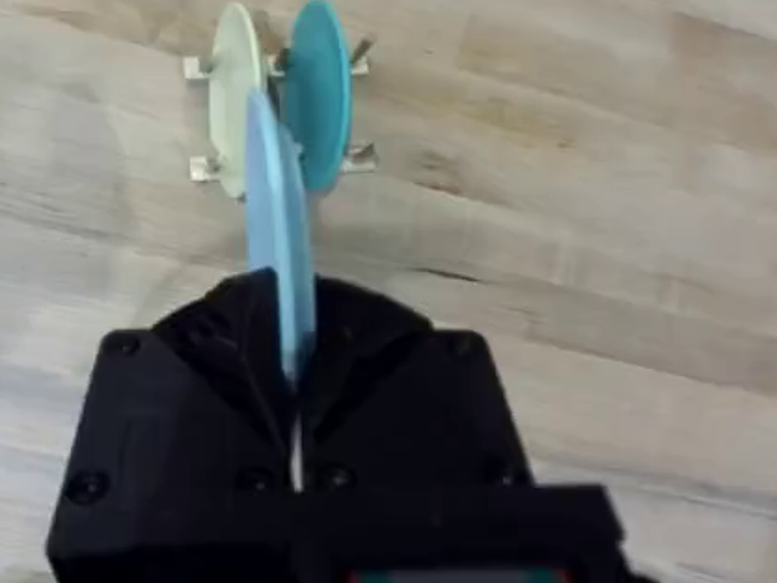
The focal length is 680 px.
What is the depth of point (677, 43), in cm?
52.3
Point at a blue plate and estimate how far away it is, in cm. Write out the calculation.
Pixel: (319, 56)
Endpoints: (316, 0), (316, 190)
Apparent size = 190 - 0 = 190 px
Real size ≈ 11.0 cm
Depth = focal length * real size / apparent size = 680 * 11.0 / 190 = 39.4 cm
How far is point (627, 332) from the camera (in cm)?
51.2
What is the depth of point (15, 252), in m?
0.451
